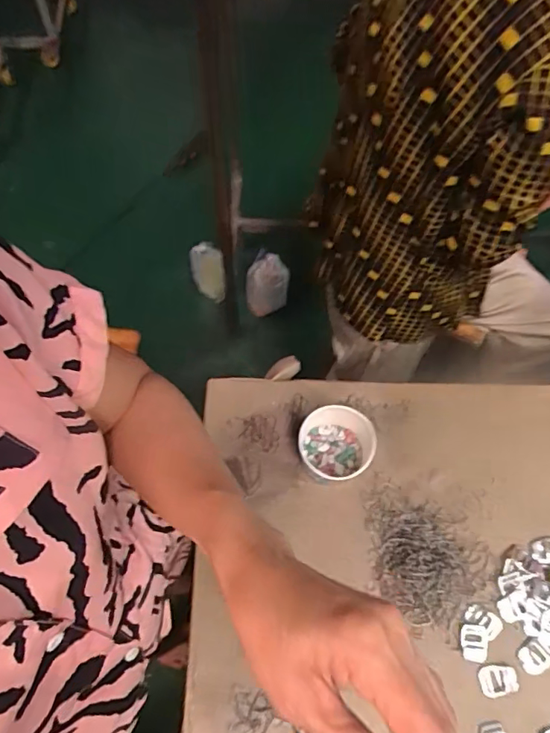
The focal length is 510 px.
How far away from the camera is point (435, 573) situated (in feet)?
2.005

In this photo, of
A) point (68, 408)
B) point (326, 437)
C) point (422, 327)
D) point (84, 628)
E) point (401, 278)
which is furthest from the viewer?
point (422, 327)

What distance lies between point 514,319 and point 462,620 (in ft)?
1.888

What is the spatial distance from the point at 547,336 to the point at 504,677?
63.2cm

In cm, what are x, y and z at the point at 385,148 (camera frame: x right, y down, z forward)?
(14.1, -27.7, 64.3)

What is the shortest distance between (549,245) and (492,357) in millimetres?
664

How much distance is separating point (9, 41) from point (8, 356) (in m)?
2.383

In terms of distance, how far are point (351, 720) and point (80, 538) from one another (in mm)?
183

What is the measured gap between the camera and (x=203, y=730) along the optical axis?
0.550 meters

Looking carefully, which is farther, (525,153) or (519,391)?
(519,391)

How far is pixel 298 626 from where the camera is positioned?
8.57 inches

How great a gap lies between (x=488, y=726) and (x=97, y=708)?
1.387 feet

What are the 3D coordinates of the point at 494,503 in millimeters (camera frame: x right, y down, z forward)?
(290, 182, 671)

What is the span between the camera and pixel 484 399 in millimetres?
724

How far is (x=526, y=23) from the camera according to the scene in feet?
1.576

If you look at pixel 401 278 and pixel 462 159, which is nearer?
pixel 462 159

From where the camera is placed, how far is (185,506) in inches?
11.96

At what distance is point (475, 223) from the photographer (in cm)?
61.7

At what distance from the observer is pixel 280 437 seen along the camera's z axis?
70.0cm

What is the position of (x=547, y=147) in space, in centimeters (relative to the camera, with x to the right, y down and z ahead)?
(28.2, -22.7, 52.5)

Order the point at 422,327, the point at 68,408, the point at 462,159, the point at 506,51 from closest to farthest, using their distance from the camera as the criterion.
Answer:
the point at 68,408 → the point at 506,51 → the point at 462,159 → the point at 422,327

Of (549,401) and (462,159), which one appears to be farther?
(549,401)

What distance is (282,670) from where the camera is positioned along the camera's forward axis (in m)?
0.217
